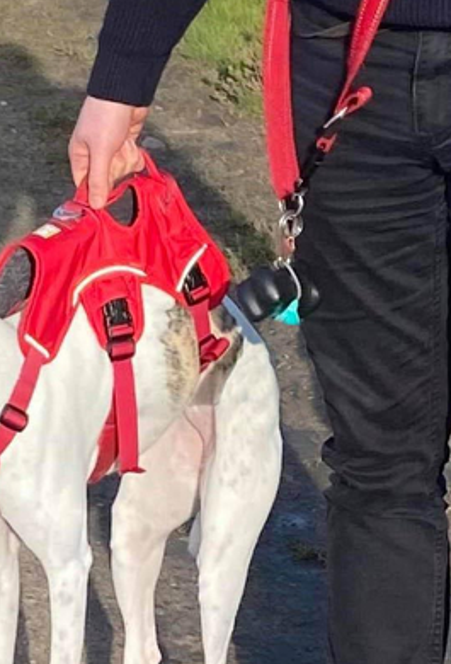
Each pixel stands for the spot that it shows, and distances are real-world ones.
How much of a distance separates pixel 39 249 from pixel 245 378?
0.50 m

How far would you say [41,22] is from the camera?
8.48 m

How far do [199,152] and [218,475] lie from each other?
12.3 ft

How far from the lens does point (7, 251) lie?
11.4 feet

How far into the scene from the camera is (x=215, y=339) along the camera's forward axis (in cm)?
359

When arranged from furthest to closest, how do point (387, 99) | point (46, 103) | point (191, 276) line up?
point (46, 103) → point (191, 276) → point (387, 99)

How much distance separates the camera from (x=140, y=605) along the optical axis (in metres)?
3.94

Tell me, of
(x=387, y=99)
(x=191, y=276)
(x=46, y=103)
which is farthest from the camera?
(x=46, y=103)

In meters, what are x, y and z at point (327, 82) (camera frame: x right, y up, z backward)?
(0.16, 0.39, -3.12)

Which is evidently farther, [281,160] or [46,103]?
[46,103]

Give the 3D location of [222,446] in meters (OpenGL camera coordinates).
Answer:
(-0.01, -0.21, -3.64)

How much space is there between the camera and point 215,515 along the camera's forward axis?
366 centimetres

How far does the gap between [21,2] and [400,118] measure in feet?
19.5

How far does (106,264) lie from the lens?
11.4 ft

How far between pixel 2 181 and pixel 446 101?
13.3ft

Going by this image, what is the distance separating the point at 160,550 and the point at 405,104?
4.28ft

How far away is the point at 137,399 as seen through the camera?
3.53 m

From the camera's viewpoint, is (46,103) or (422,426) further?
(46,103)

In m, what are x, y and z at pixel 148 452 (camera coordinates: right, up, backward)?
(-0.15, -0.23, -3.81)

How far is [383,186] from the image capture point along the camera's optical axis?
312cm

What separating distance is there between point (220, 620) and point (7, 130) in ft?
12.9

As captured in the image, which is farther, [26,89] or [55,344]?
[26,89]

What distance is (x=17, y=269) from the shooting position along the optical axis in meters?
5.91
